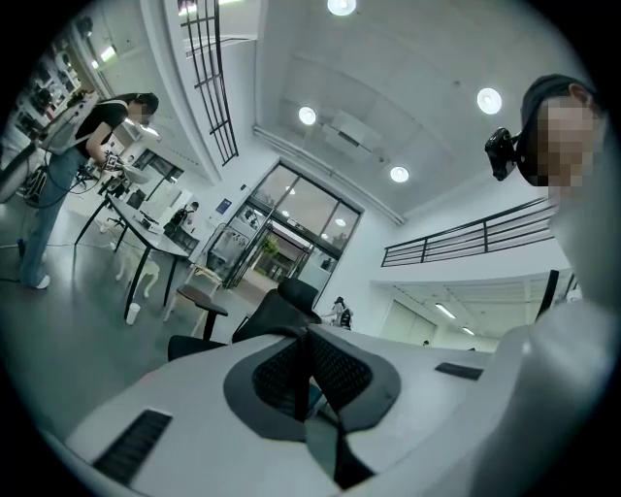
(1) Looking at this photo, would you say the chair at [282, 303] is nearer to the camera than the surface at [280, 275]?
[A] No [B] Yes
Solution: [B]
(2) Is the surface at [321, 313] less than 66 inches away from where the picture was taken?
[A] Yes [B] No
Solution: [B]
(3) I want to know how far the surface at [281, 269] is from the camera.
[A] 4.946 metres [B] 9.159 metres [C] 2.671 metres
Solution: [A]
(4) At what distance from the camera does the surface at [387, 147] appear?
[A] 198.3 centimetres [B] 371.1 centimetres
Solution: [B]
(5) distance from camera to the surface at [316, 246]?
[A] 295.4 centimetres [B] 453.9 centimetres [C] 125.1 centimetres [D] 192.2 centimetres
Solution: [B]
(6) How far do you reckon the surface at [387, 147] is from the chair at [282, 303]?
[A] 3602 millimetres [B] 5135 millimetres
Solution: [B]
